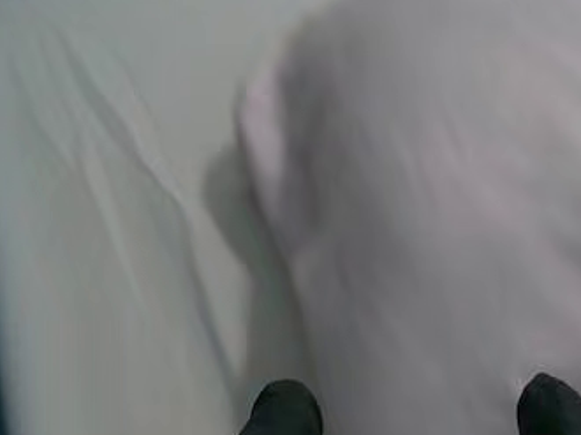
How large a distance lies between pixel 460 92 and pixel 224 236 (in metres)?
0.216

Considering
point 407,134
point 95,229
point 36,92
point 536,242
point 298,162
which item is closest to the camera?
point 536,242

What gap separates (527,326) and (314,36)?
0.249m

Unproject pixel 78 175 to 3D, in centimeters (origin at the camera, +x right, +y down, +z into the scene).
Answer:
(-15.0, -2.9, 53.8)

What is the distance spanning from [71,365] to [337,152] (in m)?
0.198

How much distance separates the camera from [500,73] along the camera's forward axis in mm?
280

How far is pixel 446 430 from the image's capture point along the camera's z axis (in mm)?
234

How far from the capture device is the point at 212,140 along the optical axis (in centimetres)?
54.3

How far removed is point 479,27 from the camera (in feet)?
0.998

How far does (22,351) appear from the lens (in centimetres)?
41.8

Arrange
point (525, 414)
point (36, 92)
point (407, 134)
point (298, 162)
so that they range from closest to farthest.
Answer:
point (525, 414)
point (407, 134)
point (298, 162)
point (36, 92)

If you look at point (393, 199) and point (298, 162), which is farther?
point (298, 162)

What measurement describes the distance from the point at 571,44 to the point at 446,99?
5.2 centimetres

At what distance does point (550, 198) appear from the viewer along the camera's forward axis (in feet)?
0.796

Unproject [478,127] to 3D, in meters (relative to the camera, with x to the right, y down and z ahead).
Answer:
(0.070, -0.033, 0.267)

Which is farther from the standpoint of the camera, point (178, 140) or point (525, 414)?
point (178, 140)

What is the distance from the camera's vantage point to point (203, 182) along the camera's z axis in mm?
506

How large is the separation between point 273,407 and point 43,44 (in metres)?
0.658

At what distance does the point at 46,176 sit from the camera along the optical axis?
0.540 m

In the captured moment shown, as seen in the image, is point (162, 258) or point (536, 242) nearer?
point (536, 242)

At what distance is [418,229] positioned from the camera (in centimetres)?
25.5

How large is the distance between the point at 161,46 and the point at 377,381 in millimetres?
483

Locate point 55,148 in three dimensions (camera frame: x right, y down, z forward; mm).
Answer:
(-174, -50, 566)
